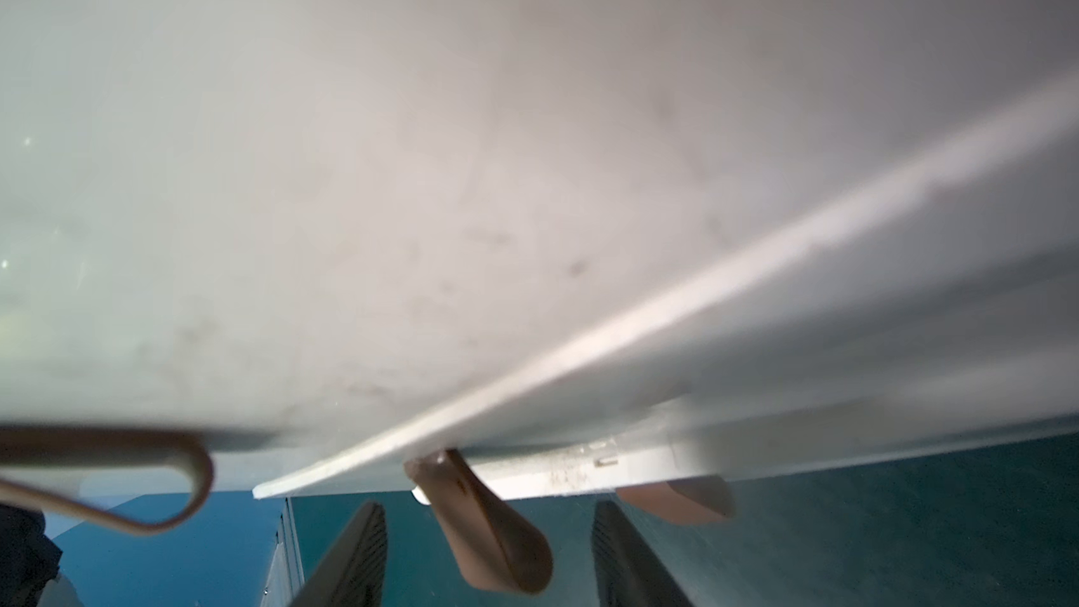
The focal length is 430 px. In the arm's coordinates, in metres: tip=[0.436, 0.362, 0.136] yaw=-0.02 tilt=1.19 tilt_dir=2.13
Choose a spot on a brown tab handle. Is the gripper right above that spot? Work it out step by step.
Brown tab handle: pixel (489, 543)
Where the gripper would land: (505, 539)
Error right in the image ≈ -0.004 m
Error up in the image ≈ -0.001 m
Image right, in the arm's axes = (cos(yaw), sin(yaw)) = (cos(-0.02), sin(-0.02)) = (1.000, -0.020)
Image up, in the arm's axes = (-sin(yaw), cos(yaw)) = (0.020, 1.000)
Move = error right * image right + error up * image up = -0.004 * (1.000, -0.020) + (-0.001) * (0.020, 1.000) = (-0.004, -0.001) m
Goal = tip + move = (0.436, 0.362) + (-0.004, -0.001) = (0.432, 0.361) m
Distance to move = sqrt((-0.004)^2 + (-0.001)^2) = 0.004 m
Lined up (within 0.02 m)? 0.004 < 0.02, so yes
